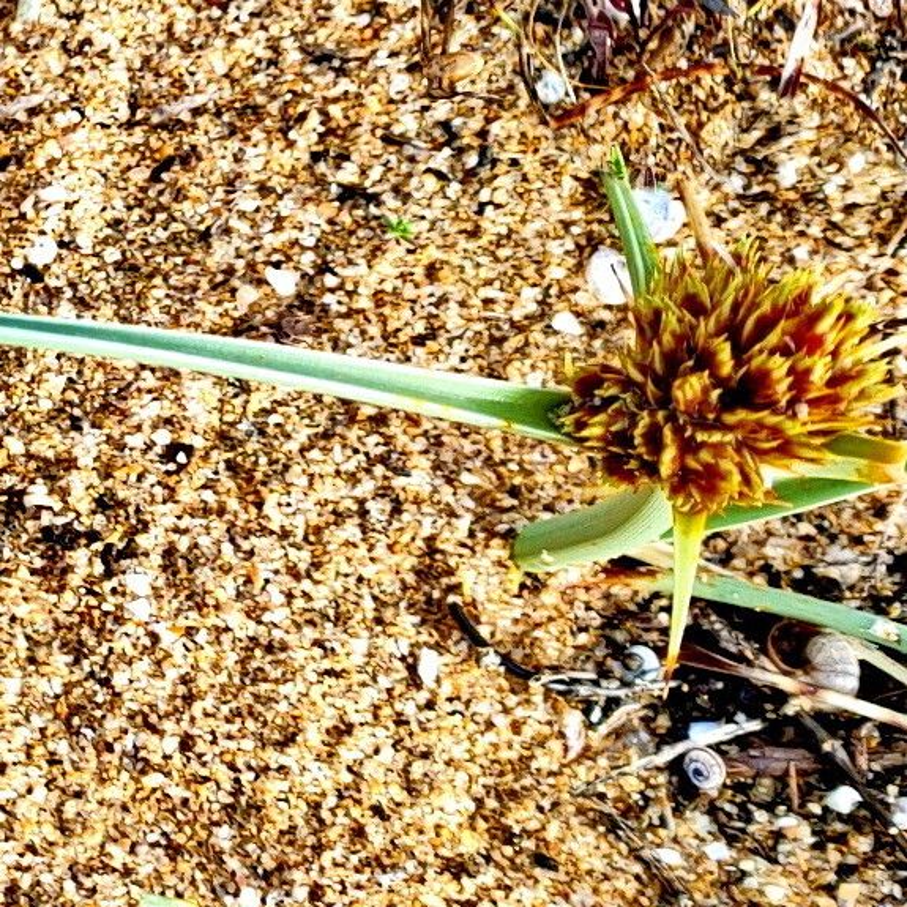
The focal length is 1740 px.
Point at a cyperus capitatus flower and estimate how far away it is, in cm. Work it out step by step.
Location: (732, 390)
Edges: (590, 447), (874, 328)
Apparent span = √((874 − 590)² + (447 − 328)²) = 308 px
Actual span ≈ 3.3 cm
Distance = focal length × actual span / apparent span = 1740 × 3.3 / 308 = 18.6 cm
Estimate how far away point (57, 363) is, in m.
0.25
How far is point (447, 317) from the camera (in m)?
0.25
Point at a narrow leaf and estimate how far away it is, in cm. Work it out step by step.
Location: (791, 500)
Edges: (707, 524), (874, 486)
Apparent span = √((874 − 707)² + (524 − 486)²) = 171 px
Actual span ≈ 1.9 cm
Distance = focal length × actual span / apparent span = 1740 × 1.9 / 171 = 19.3 cm
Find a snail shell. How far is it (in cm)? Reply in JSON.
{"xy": [833, 663], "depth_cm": 23.5}
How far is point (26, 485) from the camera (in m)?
0.25
